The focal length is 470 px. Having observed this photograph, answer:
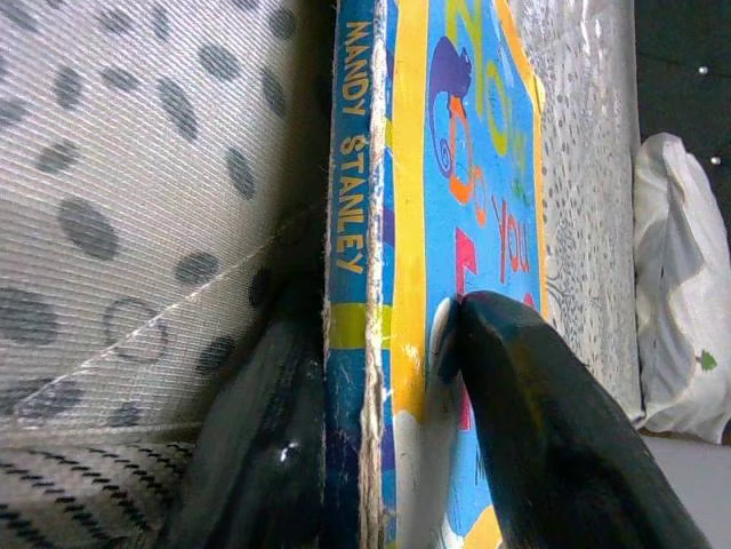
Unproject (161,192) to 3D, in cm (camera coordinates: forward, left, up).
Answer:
(7.2, 3.2, 1.3)

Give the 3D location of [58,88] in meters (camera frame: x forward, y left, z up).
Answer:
(0.061, 0.041, 0.024)

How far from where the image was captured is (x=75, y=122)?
2.46 inches

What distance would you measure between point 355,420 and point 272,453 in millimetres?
13

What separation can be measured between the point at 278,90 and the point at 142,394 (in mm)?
60

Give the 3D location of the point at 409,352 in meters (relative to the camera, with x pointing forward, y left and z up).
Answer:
(0.079, -0.007, -0.013)

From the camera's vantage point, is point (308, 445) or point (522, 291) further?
point (522, 291)

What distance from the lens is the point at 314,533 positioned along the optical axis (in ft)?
0.212

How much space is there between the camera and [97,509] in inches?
2.43

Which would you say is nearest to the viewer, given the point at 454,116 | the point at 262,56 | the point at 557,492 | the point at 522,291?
the point at 557,492

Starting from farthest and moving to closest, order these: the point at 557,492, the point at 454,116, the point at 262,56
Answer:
the point at 454,116 → the point at 262,56 → the point at 557,492

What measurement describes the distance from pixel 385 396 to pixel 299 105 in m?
0.060

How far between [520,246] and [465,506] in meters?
0.107

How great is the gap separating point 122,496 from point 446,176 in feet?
0.299

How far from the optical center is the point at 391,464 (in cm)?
7.0

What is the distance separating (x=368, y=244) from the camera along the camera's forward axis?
0.072m

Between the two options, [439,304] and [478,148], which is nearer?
[439,304]

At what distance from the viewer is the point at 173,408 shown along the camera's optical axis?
73 mm

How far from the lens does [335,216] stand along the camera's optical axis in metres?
0.075

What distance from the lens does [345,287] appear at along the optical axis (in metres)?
0.071

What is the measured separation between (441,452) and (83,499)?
0.061 meters

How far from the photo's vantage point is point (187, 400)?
0.247 ft
